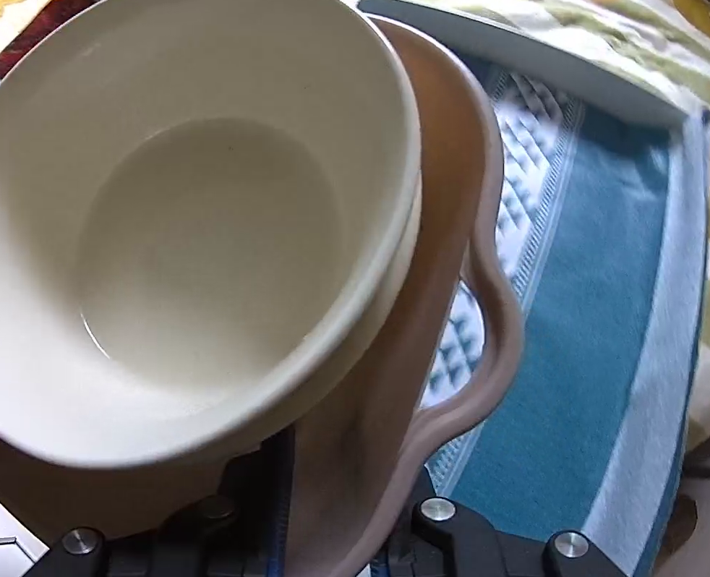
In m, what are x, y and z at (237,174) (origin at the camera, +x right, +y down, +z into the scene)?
(-0.034, -0.034, 0.126)

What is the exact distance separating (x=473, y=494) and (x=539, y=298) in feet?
0.342

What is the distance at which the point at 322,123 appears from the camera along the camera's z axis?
0.377 ft

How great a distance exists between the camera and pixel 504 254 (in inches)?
9.17

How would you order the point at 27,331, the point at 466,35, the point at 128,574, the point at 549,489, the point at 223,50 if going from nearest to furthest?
1. the point at 128,574
2. the point at 27,331
3. the point at 223,50
4. the point at 549,489
5. the point at 466,35

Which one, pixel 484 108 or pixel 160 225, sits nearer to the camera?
pixel 484 108

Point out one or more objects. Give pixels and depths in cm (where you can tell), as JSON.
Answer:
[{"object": "pink wavy-rimmed plate", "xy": [465, 280]}, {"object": "teal cloth", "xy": [574, 395], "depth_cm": 20.0}]

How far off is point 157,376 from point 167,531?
0.051 meters

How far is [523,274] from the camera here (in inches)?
8.96

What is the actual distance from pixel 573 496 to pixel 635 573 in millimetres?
53

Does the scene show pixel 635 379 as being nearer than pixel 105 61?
No

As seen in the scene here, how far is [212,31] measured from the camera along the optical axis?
0.109 metres

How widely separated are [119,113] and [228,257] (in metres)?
0.061

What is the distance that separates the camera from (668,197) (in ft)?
0.741

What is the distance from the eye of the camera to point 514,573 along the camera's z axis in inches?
2.54

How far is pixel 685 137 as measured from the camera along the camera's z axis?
0.219m

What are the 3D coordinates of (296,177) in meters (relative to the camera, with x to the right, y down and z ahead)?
(-0.016, -0.032, 0.123)

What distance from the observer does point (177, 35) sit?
109mm
